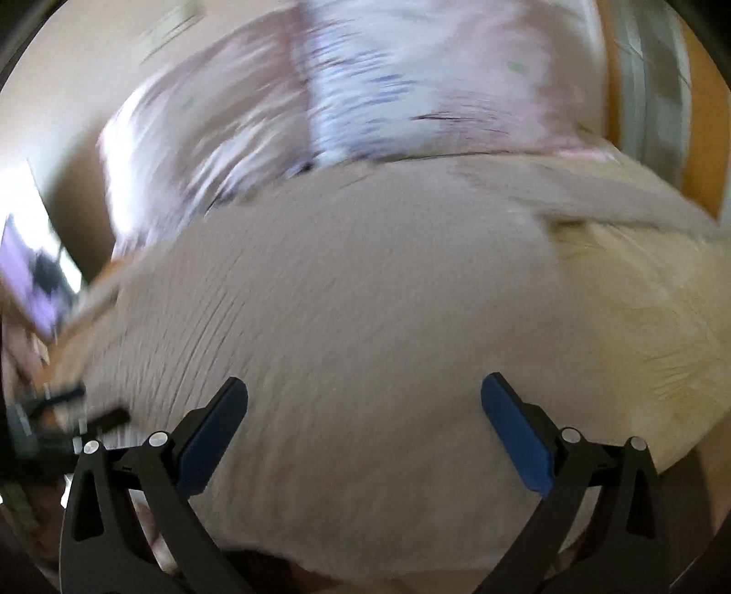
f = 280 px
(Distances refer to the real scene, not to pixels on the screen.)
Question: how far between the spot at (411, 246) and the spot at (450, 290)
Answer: The segment joining the spot at (411, 246) and the spot at (450, 290) has a length of 5.6cm.

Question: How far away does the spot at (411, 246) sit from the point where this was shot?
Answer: The depth at the spot at (411, 246) is 20.5cm.

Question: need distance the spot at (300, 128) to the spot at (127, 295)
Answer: The segment joining the spot at (300, 128) and the spot at (127, 295) has a length of 35.7cm.

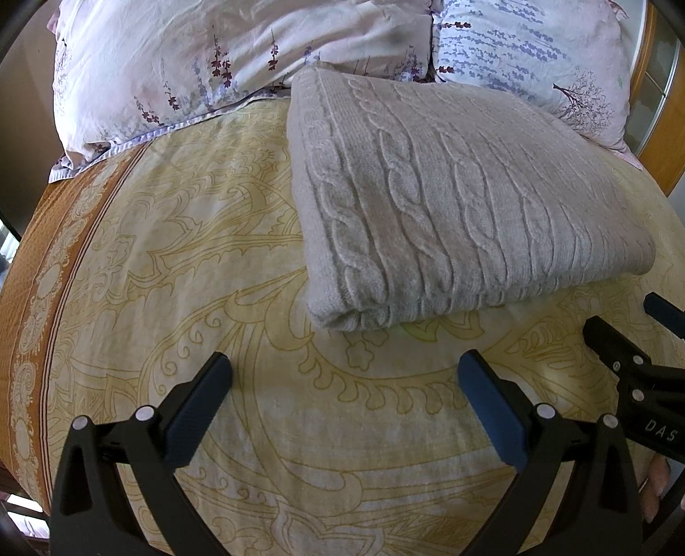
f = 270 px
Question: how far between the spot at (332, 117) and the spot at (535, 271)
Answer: The segment joining the spot at (332, 117) and the spot at (535, 271) has a length of 11.8cm.

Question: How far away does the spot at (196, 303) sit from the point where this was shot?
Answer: The depth at the spot at (196, 303) is 12.8cm.

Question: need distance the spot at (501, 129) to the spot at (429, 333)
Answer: The segment joining the spot at (501, 129) and the spot at (429, 333) has a length of 13.2cm.

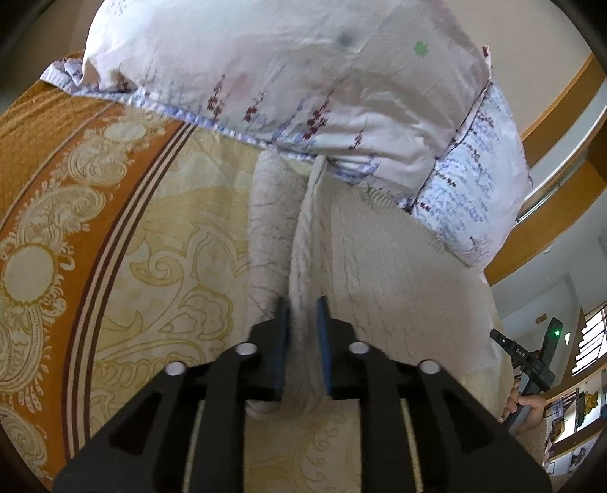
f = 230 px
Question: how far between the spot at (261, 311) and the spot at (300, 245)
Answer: The segment joining the spot at (261, 311) and the spot at (300, 245) has a length of 5.4cm.

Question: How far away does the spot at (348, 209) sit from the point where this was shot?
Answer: The depth at the spot at (348, 209) is 23.8cm.

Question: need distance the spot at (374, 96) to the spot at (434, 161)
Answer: The segment joining the spot at (374, 96) and the spot at (434, 161) has a length of 19.6cm.

